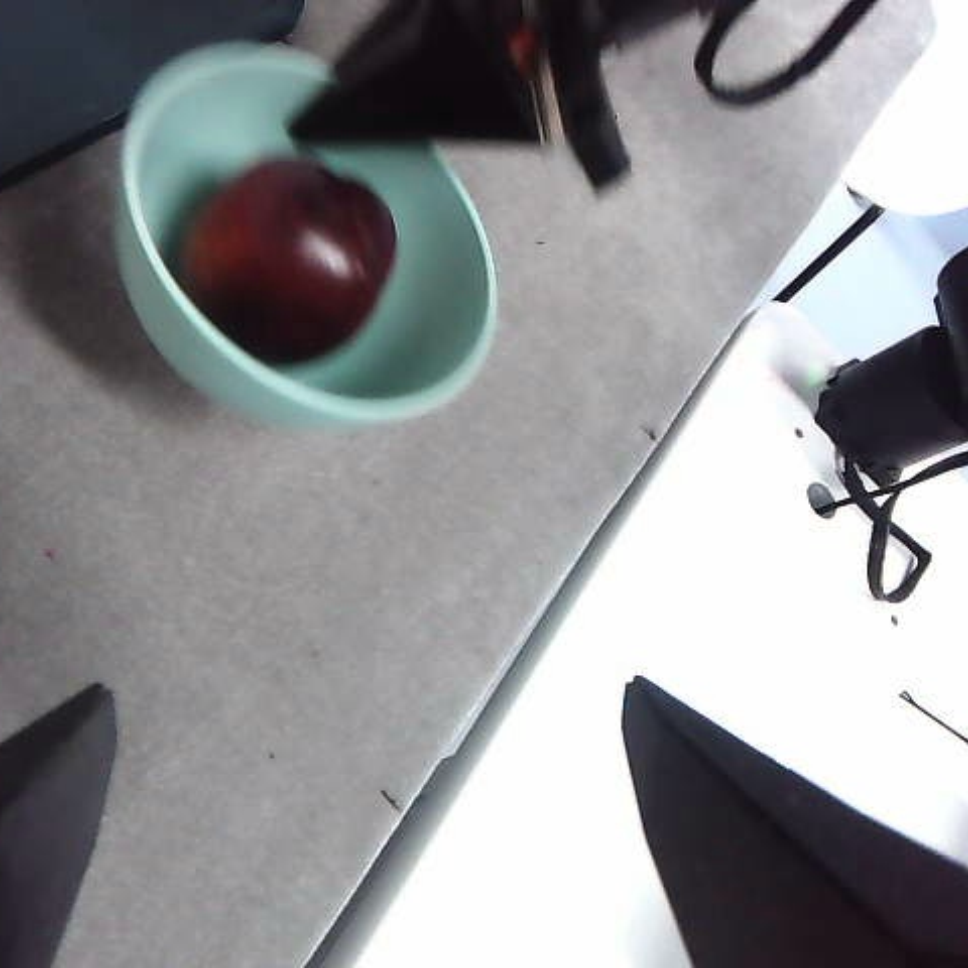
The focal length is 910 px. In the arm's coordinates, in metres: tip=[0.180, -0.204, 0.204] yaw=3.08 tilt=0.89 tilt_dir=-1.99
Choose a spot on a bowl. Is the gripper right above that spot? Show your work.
Bowl: at (210, 115)
Going straight down, the gripper lands at: (137, 835)
Offset right in the image ≈ -0.012 m (measured parallel to the ground, though from here the point appears right of the landing spot)
Offset up in the image ≈ 0.215 m
Image right, in the arm's axes = (cos(yaw), sin(yaw)) = (cos(3.08), sin(3.08)) = (-0.998, 0.062)
Image up, in the arm's axes = (-sin(yaw), cos(yaw)) = (-0.062, -0.998)
Move = offset right × image right + offset up × image up = -0.012 × (-0.998, 0.062) + 0.215 × (-0.062, -0.998) = (-0.001, -0.215) m
New position = tip + move = (0.180, -0.204) + (-0.001, -0.215) = (0.179, -0.419) m
Length of the move = √((-0.001)² + (-0.215)²) = 0.215 m
Lined up (within 0.02 m)? 0.215 ≥ 0.02, so no
